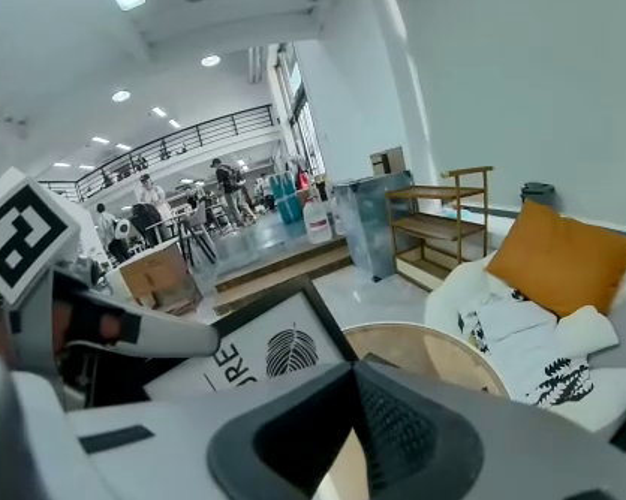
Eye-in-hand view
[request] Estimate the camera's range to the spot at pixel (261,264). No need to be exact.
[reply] Roughly 242 cm.
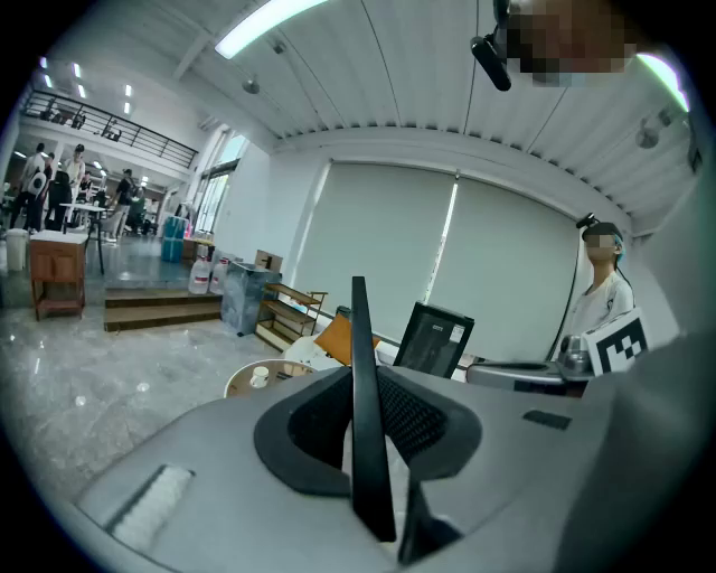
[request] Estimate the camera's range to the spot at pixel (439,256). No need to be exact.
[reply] Roughly 168 cm.
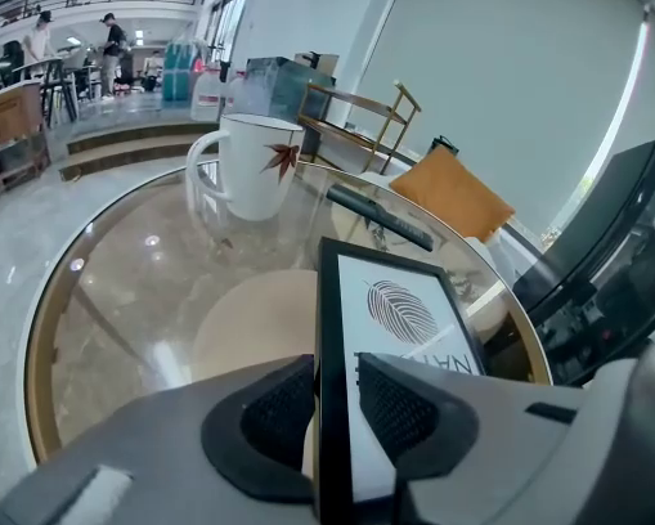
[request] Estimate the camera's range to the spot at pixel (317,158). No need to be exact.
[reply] Roughly 147 cm.
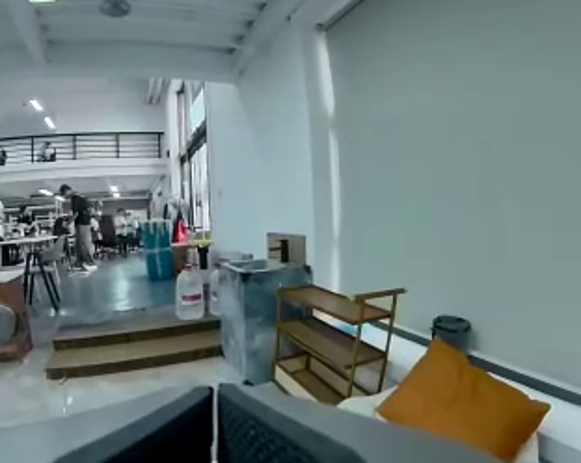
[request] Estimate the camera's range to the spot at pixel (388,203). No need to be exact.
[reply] Roughly 163 cm.
